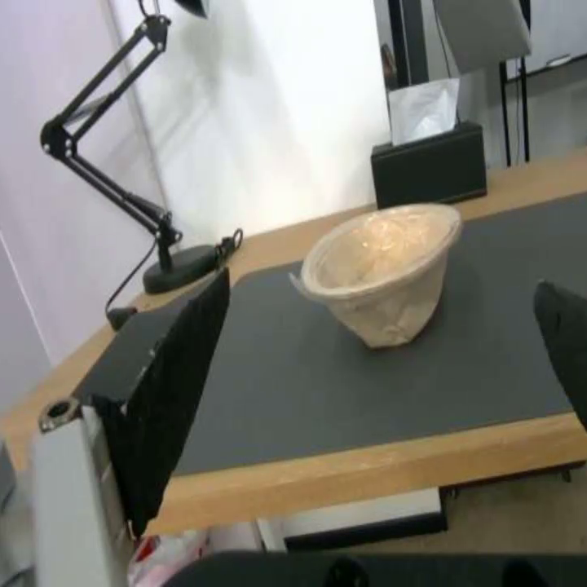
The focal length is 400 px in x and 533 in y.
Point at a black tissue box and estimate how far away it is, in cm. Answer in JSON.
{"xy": [441, 168], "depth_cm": 69.0}
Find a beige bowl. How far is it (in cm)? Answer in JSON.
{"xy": [384, 288], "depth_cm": 31.0}
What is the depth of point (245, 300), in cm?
57.9
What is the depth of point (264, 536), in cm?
115.6
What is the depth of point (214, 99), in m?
0.832
